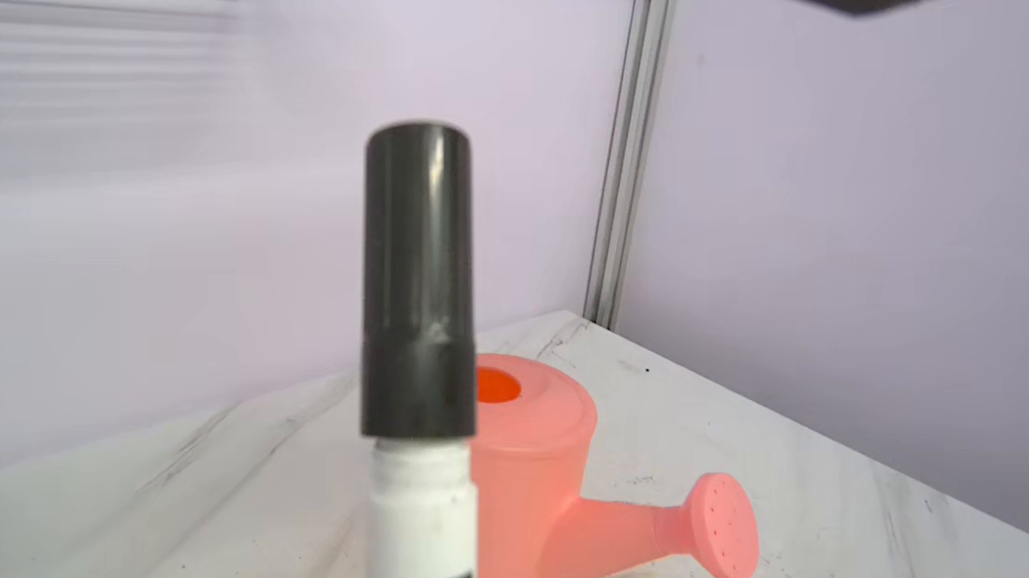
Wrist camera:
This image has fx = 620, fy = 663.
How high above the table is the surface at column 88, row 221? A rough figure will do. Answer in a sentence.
Its height is 15 centimetres.

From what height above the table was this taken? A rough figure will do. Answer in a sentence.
The camera is at 28 centimetres.

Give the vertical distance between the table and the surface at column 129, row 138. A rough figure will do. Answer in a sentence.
It's 20 centimetres up.

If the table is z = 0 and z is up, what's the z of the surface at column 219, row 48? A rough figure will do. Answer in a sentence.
Its height is 26 centimetres.

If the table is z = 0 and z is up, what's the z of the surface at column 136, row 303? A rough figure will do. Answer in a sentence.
Its height is 9 centimetres.

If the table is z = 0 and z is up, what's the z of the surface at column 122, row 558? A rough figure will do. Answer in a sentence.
Its height is 0 centimetres.

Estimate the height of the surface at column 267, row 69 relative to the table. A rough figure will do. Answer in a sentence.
Its height is 25 centimetres.

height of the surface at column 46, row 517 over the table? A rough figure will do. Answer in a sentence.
Its height is 0 centimetres.

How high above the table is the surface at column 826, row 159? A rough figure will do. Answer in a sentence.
It's 20 centimetres up.

